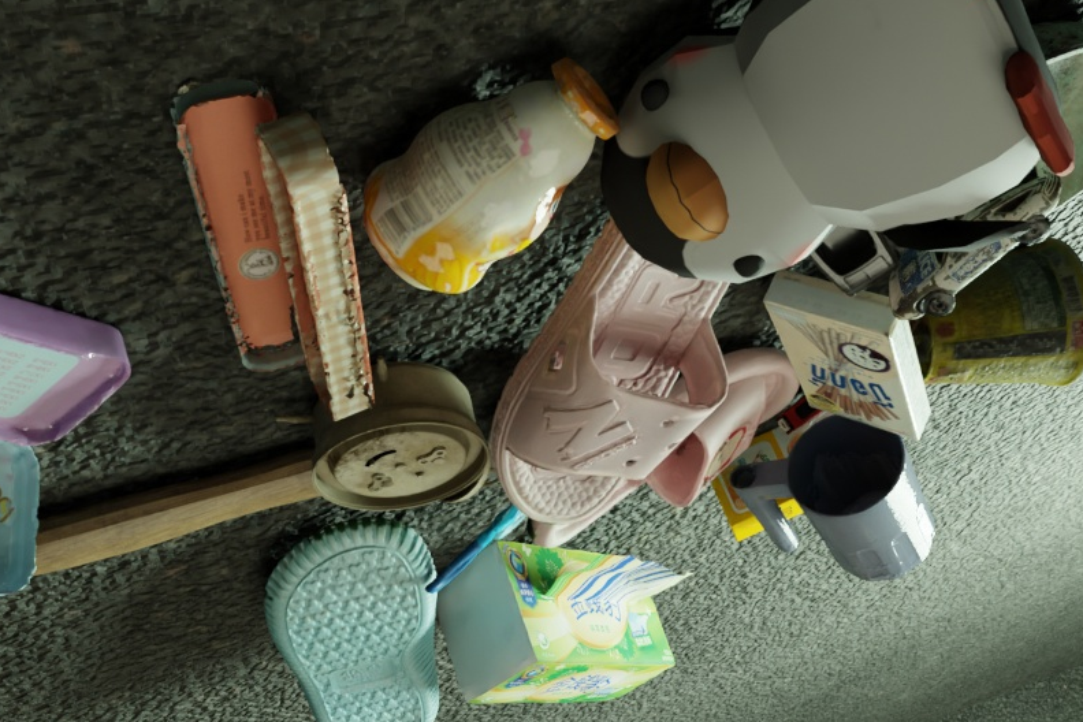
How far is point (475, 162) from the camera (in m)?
0.48
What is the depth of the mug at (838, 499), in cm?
88.8
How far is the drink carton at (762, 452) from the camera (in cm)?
95.6
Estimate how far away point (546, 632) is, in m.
0.92
